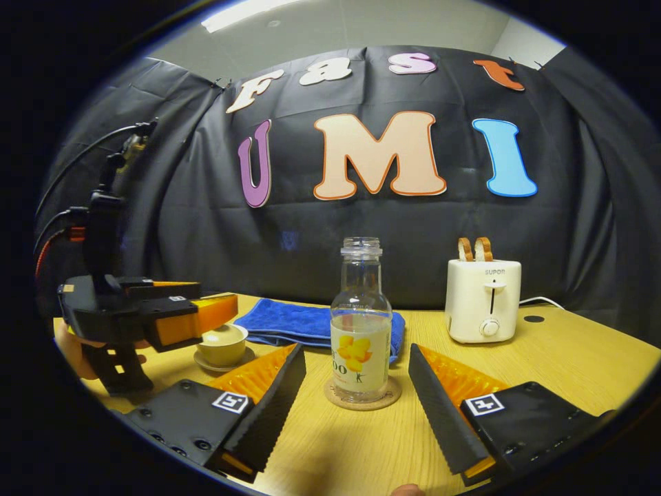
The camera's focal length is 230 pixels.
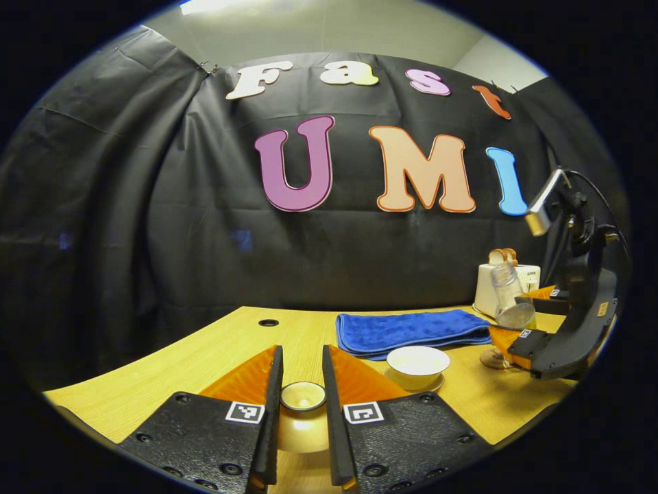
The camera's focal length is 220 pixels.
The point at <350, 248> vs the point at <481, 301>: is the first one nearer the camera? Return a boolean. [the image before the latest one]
True
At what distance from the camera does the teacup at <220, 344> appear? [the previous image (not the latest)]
0.222m
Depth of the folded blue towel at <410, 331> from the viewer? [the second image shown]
0.394m
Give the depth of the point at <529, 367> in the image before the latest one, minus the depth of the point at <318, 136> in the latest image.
-0.357m
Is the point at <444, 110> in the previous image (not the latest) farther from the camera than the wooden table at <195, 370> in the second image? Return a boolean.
True
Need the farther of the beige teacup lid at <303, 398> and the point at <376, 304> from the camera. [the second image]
The point at <376, 304>
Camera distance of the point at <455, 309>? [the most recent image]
0.600m
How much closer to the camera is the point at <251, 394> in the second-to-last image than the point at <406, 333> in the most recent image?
0.308m
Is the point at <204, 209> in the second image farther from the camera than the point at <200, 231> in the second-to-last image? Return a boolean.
False
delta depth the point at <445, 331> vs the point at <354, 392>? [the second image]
0.278m
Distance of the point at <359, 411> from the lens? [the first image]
0.176m
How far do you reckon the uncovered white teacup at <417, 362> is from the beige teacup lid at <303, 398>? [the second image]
0.220m
